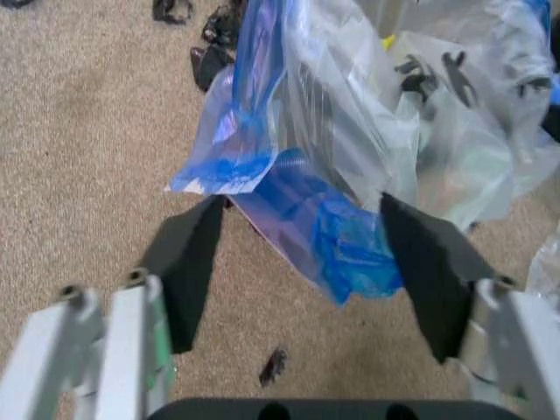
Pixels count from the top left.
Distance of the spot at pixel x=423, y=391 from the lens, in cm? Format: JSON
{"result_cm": 40.1}
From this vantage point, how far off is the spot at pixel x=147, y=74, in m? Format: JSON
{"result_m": 0.415}
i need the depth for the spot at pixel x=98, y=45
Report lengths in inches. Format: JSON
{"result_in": 15.9}
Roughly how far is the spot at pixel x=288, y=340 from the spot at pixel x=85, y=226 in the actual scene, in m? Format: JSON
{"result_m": 0.275}
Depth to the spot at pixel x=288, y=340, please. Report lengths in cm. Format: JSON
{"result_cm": 37.2}
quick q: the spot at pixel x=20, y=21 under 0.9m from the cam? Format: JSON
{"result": true}
